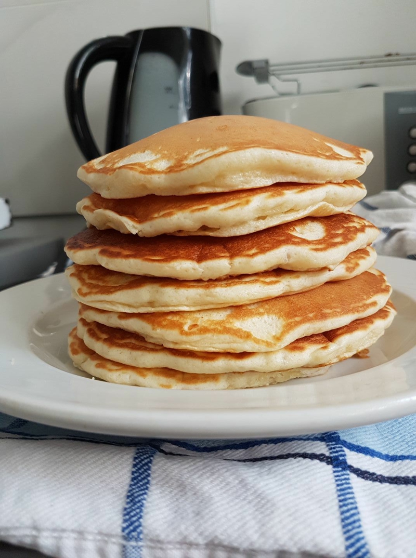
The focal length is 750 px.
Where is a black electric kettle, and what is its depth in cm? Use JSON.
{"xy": [146, 83], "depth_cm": 96.3}
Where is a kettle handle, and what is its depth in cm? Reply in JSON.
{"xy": [79, 82], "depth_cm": 90.9}
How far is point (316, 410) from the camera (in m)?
0.454
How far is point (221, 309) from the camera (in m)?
0.562
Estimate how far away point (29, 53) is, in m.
1.297
